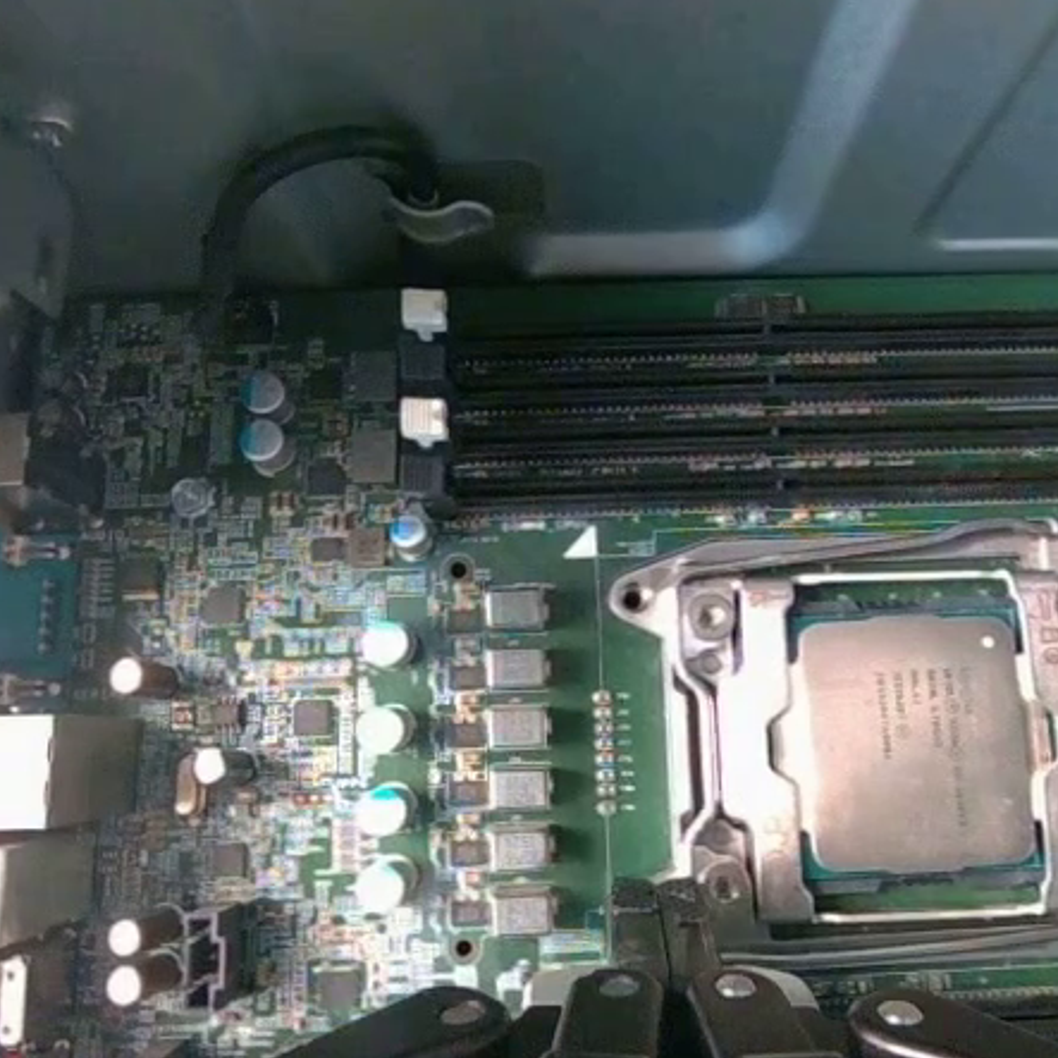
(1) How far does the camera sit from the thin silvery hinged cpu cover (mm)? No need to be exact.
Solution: 164 millimetres
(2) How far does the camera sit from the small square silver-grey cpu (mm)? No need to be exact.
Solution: 163 millimetres
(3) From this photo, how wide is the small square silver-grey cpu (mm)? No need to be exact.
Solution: 44 millimetres
